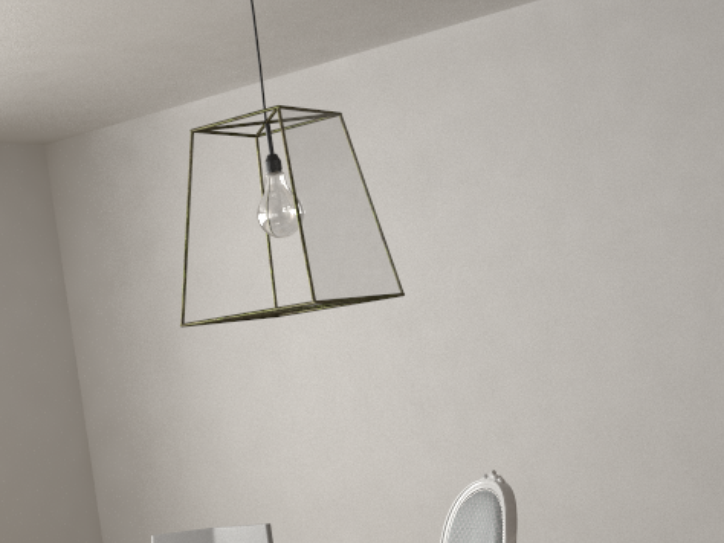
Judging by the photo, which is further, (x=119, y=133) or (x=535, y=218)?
(x=119, y=133)

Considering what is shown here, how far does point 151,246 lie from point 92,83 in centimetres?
105

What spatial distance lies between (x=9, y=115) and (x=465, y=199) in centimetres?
198

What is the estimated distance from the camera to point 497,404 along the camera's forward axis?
17.5ft

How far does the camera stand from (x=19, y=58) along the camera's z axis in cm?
483

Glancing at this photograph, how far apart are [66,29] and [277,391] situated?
1.99m

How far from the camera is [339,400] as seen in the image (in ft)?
18.8

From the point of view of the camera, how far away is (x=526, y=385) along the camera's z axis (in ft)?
17.2

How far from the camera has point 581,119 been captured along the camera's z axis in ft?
16.7

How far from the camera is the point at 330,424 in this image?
5.74m

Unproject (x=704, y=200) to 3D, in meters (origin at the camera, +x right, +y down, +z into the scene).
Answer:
(1.21, -0.25, 4.87)

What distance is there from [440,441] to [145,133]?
202 cm

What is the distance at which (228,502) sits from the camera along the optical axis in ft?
19.9

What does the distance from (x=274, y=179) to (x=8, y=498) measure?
13.0ft

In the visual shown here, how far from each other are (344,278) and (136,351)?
13.2 feet

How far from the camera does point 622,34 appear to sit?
5.01 metres

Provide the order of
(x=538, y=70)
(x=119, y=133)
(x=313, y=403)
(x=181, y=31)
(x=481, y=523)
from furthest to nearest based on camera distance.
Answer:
1. (x=119, y=133)
2. (x=313, y=403)
3. (x=538, y=70)
4. (x=181, y=31)
5. (x=481, y=523)

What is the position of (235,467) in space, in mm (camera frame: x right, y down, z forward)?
(-566, 881, 6023)

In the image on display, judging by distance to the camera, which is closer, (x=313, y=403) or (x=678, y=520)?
(x=678, y=520)

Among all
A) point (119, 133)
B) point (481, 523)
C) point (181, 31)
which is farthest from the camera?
point (119, 133)

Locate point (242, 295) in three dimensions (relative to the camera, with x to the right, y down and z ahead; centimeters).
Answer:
(-53, 11, 597)

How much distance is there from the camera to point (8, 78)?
5107mm

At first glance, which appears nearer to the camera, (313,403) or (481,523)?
(481,523)
